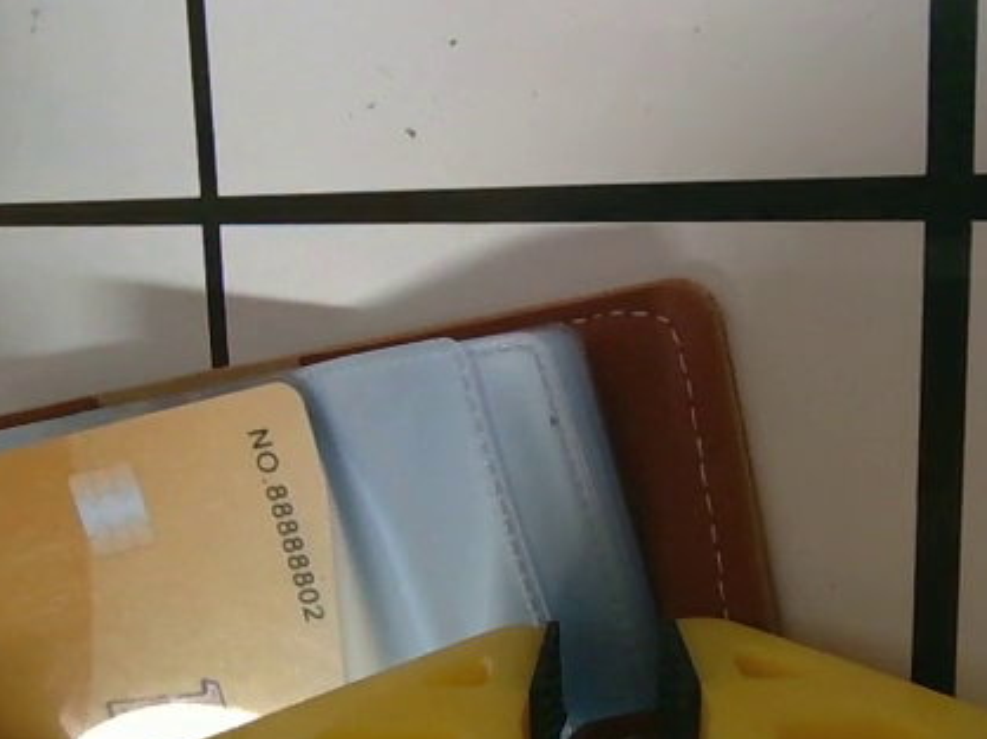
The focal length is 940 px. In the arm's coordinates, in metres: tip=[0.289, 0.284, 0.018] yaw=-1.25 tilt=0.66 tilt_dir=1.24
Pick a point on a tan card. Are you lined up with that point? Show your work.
Tan card: at (133, 581)
Going straight down, the gripper lands at: (619, 668)
Gap right in the picture ≈ -0.061 m
Gap up in the picture ≈ 0.002 m
Picture right, in the arm's axes = (cos(yaw), sin(yaw)) = (cos(-1.25), sin(-1.25)) = (0.315, -0.949)
Picture up, in the arm's axes = (-sin(yaw), cos(yaw)) = (0.949, 0.315)
Move = gap right × picture right + gap up × picture up = -0.061 × (0.315, -0.949) + 0.002 × (0.949, 0.315) = (-0.017, 0.059) m
Target = tip + move = (0.289, 0.284) + (-0.017, 0.059) = (0.272, 0.343) m
Distance to move = √((-0.017)² + 0.059²) = 0.061 m
Lined up (within 0.02 m)? 0.061 ≥ 0.02, so no
